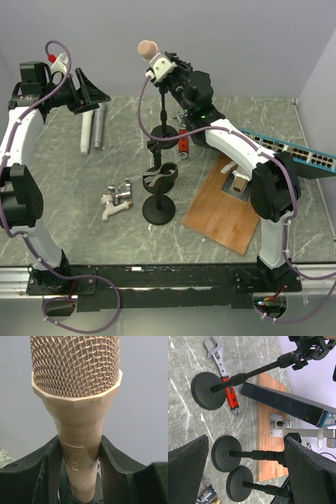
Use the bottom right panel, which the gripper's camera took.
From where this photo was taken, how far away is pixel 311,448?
about 39.0 inches

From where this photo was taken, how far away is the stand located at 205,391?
about 16.2 inches

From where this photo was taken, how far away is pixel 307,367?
about 31.8 inches

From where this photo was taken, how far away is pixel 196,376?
about 15.9 inches

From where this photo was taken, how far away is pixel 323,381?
about 31.1 inches

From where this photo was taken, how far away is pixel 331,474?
about 2.4 inches

